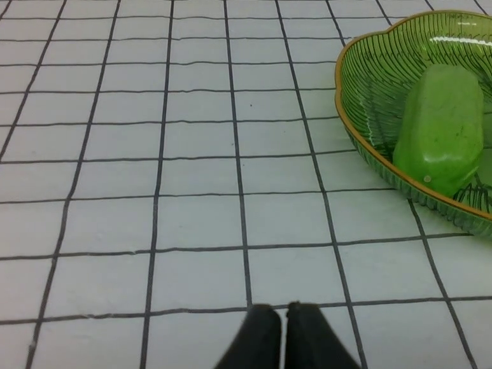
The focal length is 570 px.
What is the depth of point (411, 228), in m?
0.320
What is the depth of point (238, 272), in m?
0.292
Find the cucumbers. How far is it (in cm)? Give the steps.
Location: (441, 127)
Edge pixels: (403, 118), (483, 138)
Span in the image = sqrt((483 - 403)^2 + (138 - 118)^2) = 82 px
Real span ≈ 4.7 cm
Depth = focal length * real span / span in the image = 570 * 4.7 / 82 = 32.7 cm
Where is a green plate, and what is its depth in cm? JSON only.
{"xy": [372, 70], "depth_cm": 41.0}
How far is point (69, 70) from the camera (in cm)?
42.9
